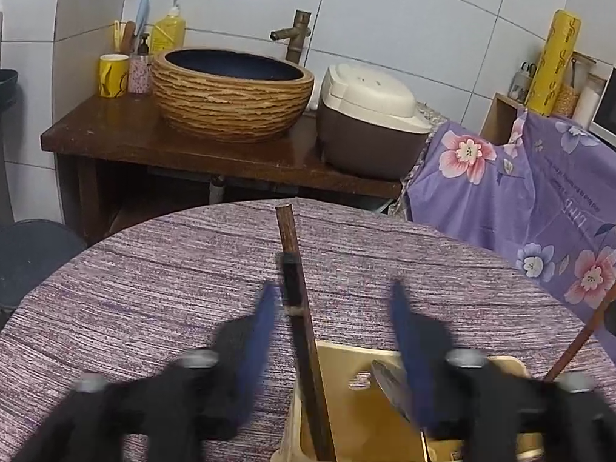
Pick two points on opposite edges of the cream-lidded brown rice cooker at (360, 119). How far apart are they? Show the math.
Real span: about 23.2 cm
Edge pixels: (317, 111), (429, 134)
Apparent span = sqrt((429 - 317)^2 + (134 - 111)^2) = 114 px
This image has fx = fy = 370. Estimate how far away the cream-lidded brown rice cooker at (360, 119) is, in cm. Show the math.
Depth = focal length * real span / apparent span = 370 * 23.2 / 114 = 75.3 cm
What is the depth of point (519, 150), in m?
1.038
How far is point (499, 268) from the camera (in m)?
0.563
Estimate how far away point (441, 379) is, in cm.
7.8
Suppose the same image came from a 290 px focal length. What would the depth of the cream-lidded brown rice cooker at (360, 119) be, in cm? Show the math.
Depth = focal length * real span / apparent span = 290 * 23.2 / 114 = 59.0 cm
